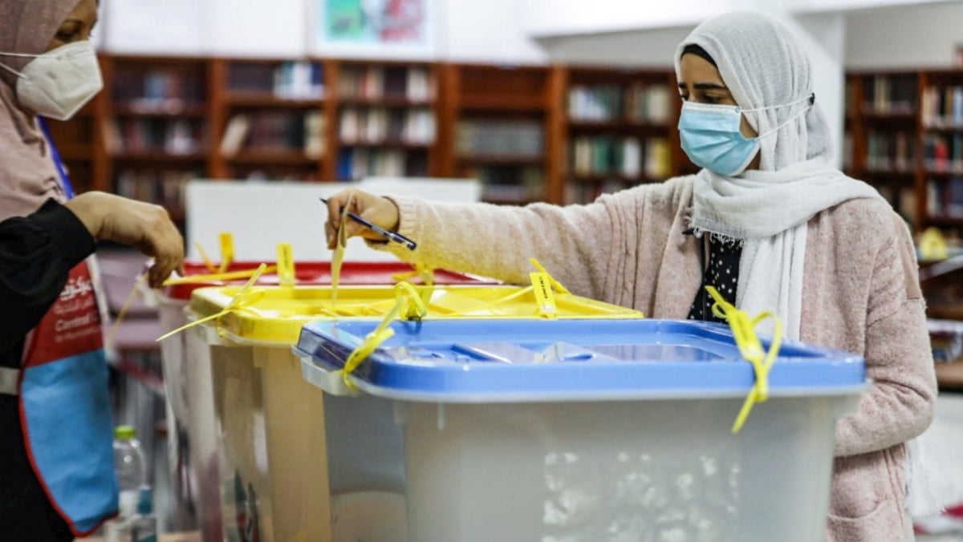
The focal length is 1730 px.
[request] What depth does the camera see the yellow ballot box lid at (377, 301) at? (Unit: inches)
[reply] It's about 90.3 inches away.
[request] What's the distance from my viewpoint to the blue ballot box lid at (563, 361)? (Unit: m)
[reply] 1.688 metres or so.
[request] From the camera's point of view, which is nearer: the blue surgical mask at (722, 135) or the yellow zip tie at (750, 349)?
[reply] the yellow zip tie
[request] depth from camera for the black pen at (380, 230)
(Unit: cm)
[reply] 227.8 centimetres or so.
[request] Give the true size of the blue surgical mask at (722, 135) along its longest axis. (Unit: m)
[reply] Roughly 0.172 metres.
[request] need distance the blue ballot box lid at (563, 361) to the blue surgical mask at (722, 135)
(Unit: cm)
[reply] ~67.8 centimetres
